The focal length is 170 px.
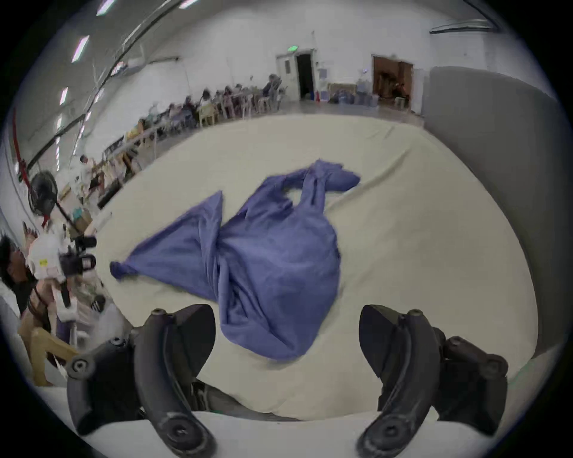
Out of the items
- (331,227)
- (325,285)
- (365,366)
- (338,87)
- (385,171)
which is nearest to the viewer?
(365,366)

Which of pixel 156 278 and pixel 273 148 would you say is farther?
pixel 273 148

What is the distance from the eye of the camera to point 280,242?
30.4 centimetres

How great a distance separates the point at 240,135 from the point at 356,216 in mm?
877

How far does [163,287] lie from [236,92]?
5.74 m

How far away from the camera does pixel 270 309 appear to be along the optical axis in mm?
223

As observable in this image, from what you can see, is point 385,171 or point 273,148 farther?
point 273,148

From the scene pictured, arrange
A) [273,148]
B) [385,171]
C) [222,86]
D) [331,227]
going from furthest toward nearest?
1. [222,86]
2. [273,148]
3. [385,171]
4. [331,227]

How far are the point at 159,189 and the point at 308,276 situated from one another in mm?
704

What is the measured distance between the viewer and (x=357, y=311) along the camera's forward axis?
21.2cm

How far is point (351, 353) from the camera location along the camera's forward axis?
0.17 meters

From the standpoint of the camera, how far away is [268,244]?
11.97 inches

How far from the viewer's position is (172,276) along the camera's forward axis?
283mm

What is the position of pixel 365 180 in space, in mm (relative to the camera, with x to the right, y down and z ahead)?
(214, -131, 417)

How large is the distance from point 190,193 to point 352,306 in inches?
21.60

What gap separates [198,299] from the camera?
25.9cm

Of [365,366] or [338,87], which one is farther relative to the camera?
[338,87]

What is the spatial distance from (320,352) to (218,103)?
634.1cm

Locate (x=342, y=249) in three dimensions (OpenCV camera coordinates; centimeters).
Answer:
(9.9, 3.5, 28.8)

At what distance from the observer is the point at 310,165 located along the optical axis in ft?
1.64

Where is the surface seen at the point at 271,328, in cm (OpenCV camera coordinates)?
(-2.2, 14.0, 21.2)

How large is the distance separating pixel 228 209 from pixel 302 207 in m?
0.19

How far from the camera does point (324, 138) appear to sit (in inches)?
26.26
